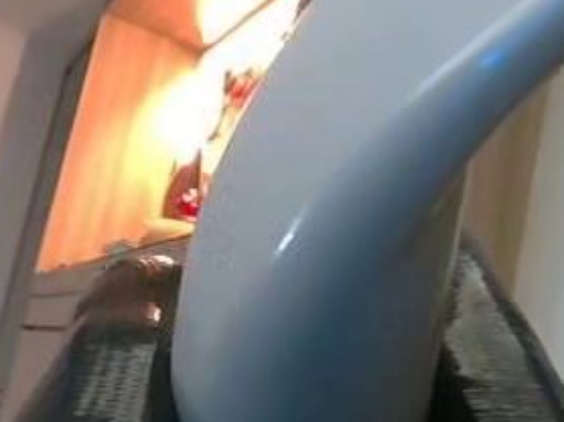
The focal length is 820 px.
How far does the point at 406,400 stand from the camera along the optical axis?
0.202 ft

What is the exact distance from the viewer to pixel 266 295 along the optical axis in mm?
58

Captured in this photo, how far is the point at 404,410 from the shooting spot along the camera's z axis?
0.062m

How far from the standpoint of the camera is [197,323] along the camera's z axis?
62 mm

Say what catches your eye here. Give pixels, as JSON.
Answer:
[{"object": "handle", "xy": [374, 224]}]

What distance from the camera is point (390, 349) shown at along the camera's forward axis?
59mm

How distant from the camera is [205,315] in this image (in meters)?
0.061

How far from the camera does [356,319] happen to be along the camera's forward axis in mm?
58

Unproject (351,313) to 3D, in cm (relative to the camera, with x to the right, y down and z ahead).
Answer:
(0.5, 0.7, 5.7)

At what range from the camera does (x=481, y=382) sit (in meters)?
0.066
